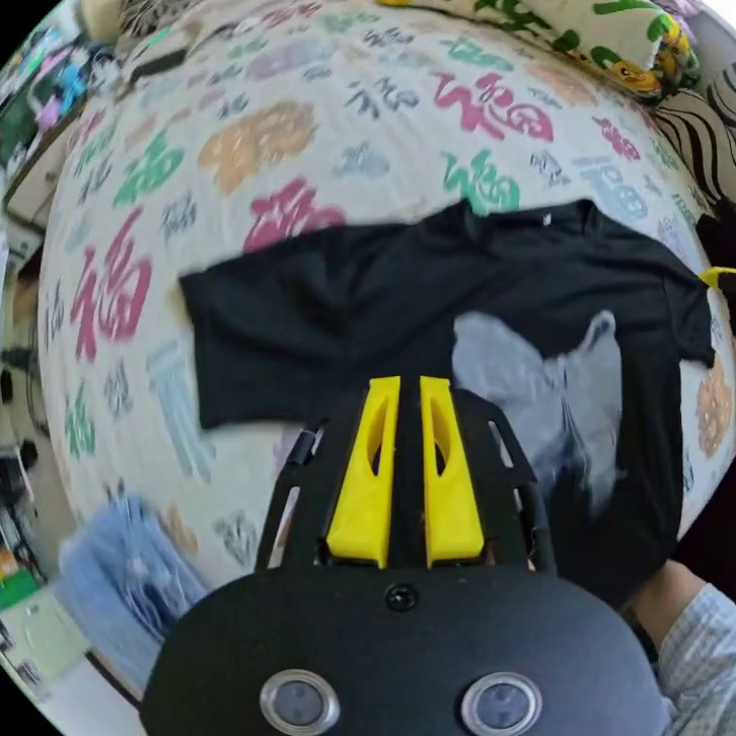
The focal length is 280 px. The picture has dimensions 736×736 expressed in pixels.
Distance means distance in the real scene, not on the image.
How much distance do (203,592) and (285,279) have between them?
43.7 cm

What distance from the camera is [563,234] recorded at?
1.051 ft

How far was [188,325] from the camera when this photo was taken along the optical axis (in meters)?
0.345

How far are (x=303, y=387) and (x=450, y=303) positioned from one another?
19.7 cm

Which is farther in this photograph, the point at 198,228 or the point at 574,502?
the point at 198,228

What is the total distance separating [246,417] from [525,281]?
15.26 inches

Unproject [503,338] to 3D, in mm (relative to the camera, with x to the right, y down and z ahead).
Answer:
(165, -38, 321)

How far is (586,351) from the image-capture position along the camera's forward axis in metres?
0.312

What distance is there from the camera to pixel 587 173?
34.4cm

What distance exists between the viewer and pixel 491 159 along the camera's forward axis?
345mm

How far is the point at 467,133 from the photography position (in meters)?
0.351

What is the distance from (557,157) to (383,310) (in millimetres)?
436

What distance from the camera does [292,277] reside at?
330mm

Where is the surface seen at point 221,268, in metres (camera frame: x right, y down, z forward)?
(-0.196, -0.130, 0.340)

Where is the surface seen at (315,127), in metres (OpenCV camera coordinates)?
(-0.099, -0.388, 0.364)

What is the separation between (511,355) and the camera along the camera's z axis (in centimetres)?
32.0

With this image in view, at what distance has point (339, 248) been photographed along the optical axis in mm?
326

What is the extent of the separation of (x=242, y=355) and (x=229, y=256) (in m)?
0.140

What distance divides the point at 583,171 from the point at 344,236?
45.7cm
